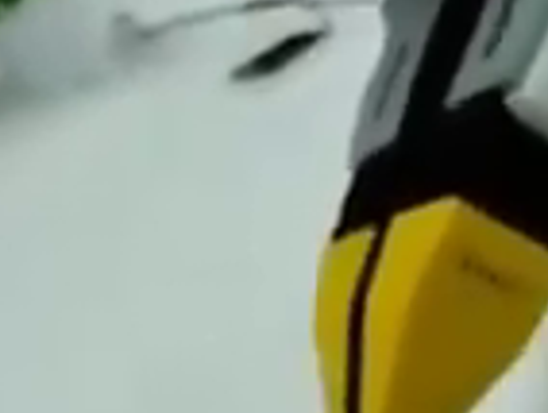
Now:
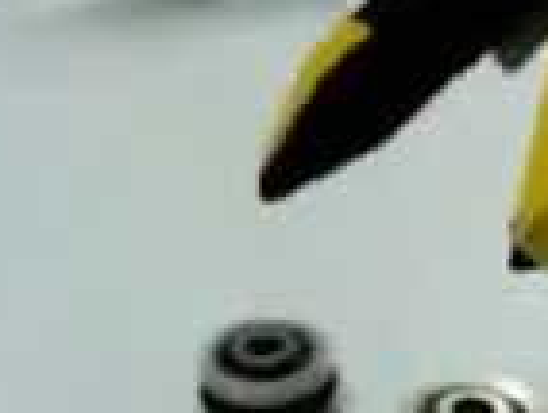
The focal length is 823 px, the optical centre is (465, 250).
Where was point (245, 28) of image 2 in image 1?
[60, 124]
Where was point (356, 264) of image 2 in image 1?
out of view
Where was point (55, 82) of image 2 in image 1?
out of view
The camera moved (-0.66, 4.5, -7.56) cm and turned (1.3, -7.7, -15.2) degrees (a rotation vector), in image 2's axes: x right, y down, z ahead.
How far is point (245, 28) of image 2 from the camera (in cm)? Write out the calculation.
In image 1: (60, 124)
Lens distortion: too large to triangulate
Depth by eye ~ 73.0 cm
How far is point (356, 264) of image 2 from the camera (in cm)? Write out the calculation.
In image 1: out of view, so can't triangulate
Depth by eye ~ 33.8 cm
